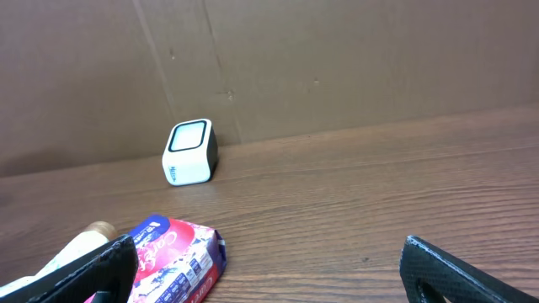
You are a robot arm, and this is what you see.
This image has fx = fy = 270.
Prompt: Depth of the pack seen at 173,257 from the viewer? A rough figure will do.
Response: 28 cm.

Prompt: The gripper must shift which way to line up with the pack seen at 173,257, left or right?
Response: Left.

